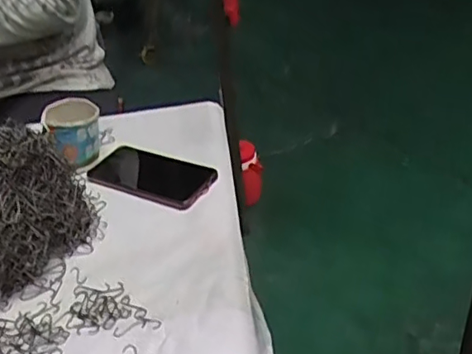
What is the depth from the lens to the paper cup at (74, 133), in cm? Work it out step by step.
Edge pixels: (77, 97), (77, 168)
Real size parallel to the image plane ≈ 9.4 cm
Apparent size = 168 - 97 = 71 px
Focal length ≈ 580 px
Depth = focal length · real size / apparent size = 580 · 9.4 / 71 = 76.8 cm
